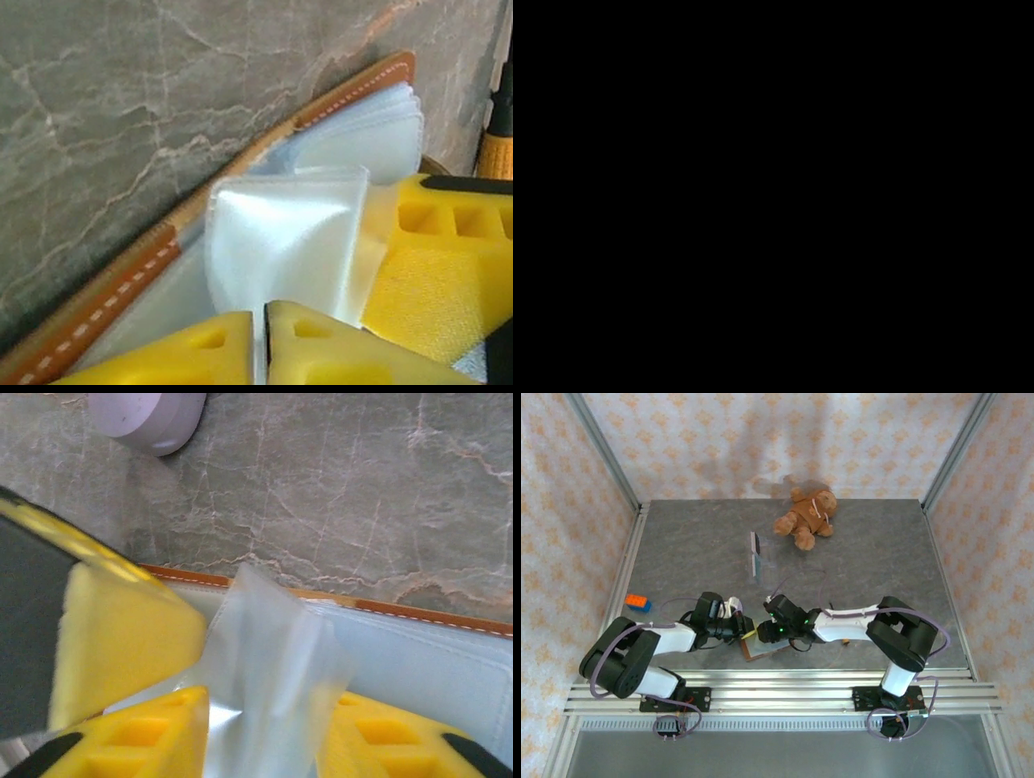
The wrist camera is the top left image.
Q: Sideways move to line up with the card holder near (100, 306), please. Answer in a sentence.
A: With respect to the gripper tips, the lateral displacement of the card holder near (100, 306) is 1.0 in to the left.
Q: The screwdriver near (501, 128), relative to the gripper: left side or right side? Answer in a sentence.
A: To center on the screwdriver near (501, 128), the arm must translate right.
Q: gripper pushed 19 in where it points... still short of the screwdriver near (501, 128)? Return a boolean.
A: False
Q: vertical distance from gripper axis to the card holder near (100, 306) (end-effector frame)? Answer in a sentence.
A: Measured in the wrist cam image, the card holder near (100, 306)'s vertical distance from the end effector's aim line is 0.5 in up.
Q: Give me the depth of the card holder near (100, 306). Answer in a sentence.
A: The range from the camera to the card holder near (100, 306) is 3.3 in.
